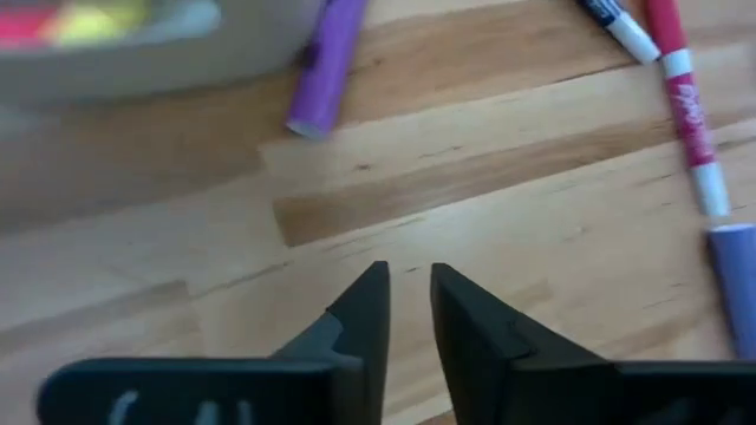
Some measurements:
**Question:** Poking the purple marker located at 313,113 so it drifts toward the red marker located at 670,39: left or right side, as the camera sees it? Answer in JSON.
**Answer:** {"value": "left"}

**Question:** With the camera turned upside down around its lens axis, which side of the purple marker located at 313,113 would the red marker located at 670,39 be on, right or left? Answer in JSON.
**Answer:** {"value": "left"}

